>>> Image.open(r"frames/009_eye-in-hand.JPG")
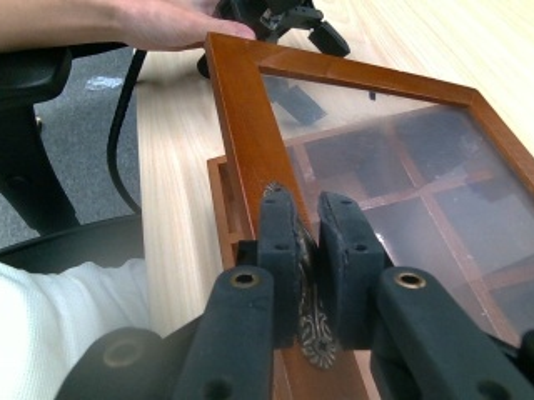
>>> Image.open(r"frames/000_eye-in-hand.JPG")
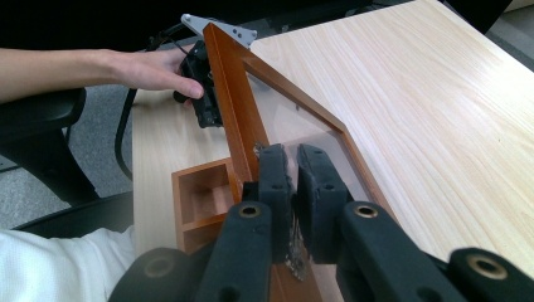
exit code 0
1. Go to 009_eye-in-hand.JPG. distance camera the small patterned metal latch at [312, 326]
0.093 meters.
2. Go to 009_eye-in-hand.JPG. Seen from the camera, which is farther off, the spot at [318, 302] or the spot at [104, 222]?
The spot at [104, 222].
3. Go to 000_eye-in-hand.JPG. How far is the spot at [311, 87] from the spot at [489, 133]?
0.247 meters.
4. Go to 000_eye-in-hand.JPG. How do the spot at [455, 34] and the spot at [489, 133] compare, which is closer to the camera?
The spot at [489, 133].
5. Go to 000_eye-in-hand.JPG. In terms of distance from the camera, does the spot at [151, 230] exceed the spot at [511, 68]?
No.
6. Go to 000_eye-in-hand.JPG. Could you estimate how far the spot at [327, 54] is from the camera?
0.469 meters.
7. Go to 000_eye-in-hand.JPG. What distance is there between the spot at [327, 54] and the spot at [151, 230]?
0.384 meters.
